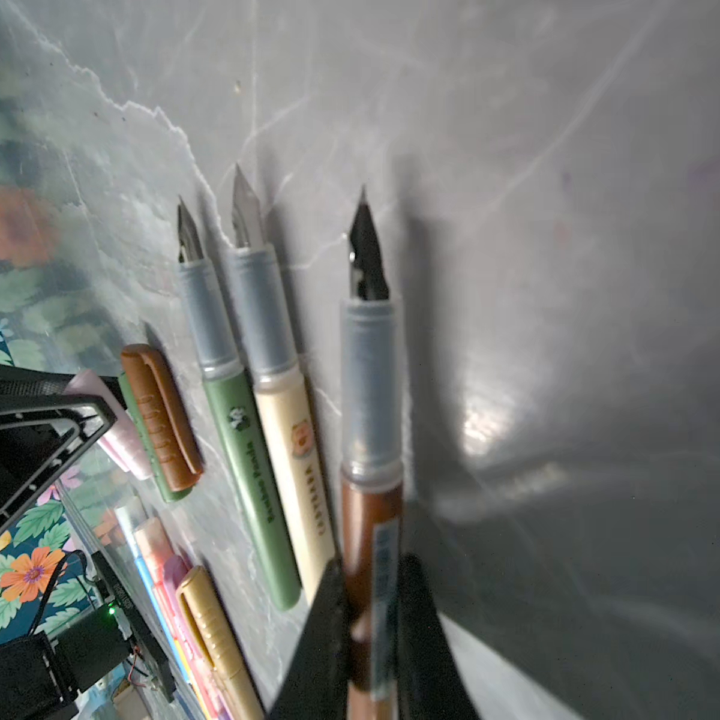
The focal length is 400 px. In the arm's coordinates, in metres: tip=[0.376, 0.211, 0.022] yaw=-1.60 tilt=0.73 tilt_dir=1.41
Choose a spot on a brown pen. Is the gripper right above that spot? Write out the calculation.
Brown pen: pixel (368, 512)
Where the gripper would land: (388, 550)
Gap right in the picture ≈ 0.009 m, ignoring height (the point only appears left of the landing spot because of the viewpoint)
Gap up in the picture ≈ 0.028 m
Picture right, in the arm's axes = (cos(yaw), sin(yaw)) = (cos(-1.60), sin(-1.60)) = (-0.029, -1.000)
Picture up, in the arm's axes = (-sin(yaw), cos(yaw)) = (1.000, -0.029)
Move = gap right · picture right + gap up · picture up = 0.009 · (-0.029, -1.000) + 0.028 · (1.000, -0.029) = (0.028, -0.010) m
Target = tip + move = (0.376, 0.211) + (0.028, -0.010) = (0.404, 0.201) m
Distance to move = √(0.028² + (-0.010)²) = 0.030 m
Lined up (within 0.02 m)? 0.030 ≥ 0.02, so no
